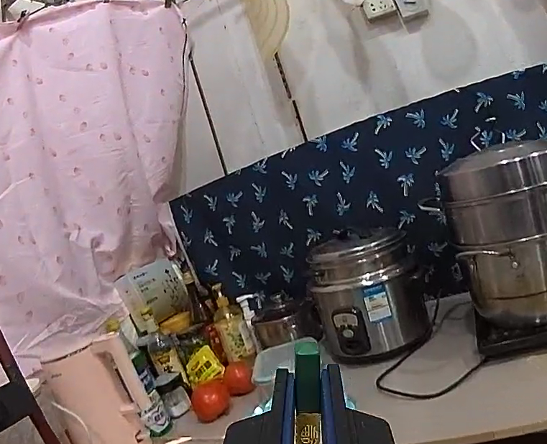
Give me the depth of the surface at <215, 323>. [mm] Roughly 1181 mm from the viewpoint.
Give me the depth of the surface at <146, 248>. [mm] Roughly 1311 mm from the viewpoint.
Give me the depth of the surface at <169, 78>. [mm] Roughly 1356 mm from the viewpoint.
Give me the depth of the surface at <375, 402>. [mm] Roughly 737 mm from the viewpoint.
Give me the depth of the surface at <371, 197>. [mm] Roughly 1151 mm from the viewpoint.
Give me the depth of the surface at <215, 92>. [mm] Roughly 1405 mm from the viewpoint.
